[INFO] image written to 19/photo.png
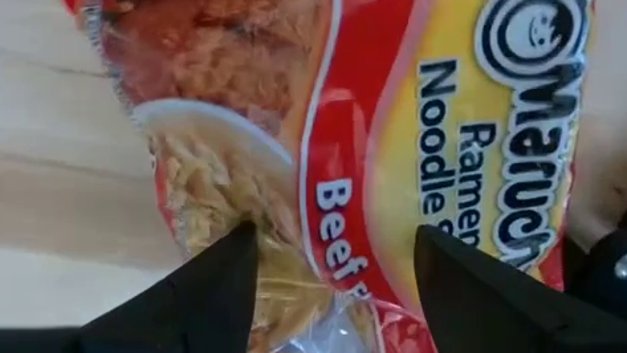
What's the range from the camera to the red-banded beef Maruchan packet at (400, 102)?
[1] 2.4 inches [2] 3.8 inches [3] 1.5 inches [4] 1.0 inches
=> [2]
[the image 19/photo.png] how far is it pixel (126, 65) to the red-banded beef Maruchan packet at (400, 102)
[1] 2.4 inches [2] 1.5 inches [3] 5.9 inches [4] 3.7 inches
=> [1]
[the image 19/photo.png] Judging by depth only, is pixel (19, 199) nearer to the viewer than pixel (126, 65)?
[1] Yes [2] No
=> [2]
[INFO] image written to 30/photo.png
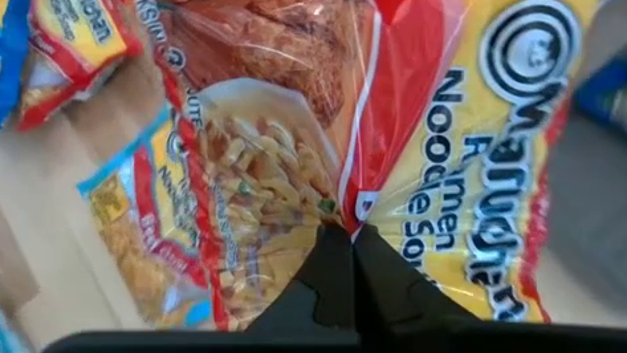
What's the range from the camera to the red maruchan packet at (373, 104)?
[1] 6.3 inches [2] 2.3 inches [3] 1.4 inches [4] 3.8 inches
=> [4]
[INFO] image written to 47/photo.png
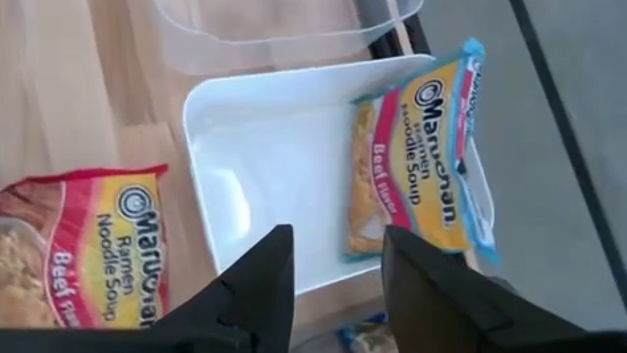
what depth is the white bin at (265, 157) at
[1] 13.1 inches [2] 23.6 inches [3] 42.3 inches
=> [1]
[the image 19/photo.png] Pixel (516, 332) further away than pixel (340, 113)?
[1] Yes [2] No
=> [2]
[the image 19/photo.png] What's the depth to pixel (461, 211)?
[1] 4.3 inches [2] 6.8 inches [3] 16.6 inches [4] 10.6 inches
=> [1]
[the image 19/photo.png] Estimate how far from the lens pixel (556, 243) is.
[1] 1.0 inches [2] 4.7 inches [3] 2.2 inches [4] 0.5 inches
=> [2]
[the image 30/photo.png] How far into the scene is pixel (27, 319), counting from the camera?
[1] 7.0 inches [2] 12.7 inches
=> [2]
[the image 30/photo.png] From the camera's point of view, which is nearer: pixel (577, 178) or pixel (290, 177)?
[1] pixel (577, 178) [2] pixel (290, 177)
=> [2]
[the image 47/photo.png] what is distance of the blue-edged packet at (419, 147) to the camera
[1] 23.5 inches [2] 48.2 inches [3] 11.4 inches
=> [3]
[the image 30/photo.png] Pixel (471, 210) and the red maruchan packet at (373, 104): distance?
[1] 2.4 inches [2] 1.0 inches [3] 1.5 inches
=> [3]
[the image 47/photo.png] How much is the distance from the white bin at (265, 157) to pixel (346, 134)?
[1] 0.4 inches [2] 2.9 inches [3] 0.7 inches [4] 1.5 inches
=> [2]
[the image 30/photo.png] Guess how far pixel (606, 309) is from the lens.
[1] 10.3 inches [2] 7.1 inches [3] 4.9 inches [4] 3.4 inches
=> [1]
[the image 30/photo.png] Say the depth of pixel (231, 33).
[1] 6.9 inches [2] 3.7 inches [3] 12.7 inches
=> [2]
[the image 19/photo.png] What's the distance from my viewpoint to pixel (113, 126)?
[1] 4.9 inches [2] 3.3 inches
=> [1]
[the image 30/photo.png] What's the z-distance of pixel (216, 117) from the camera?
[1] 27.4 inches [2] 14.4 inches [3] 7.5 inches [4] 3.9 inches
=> [4]
